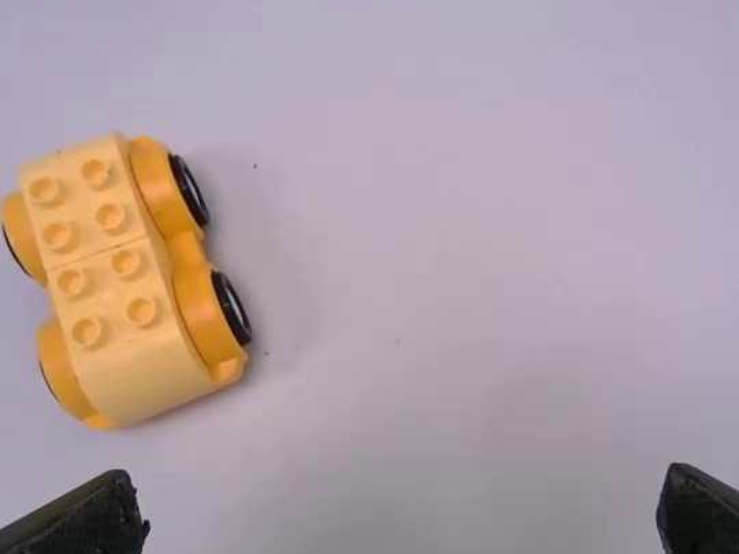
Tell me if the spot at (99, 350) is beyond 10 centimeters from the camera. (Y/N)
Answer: Y
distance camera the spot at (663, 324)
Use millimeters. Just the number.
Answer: 196
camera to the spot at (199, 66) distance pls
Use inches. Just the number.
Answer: 9.0
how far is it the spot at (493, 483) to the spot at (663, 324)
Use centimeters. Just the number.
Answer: 8.8
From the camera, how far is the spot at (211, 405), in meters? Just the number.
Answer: 0.187
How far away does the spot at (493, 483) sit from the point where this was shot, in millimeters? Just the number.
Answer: 179
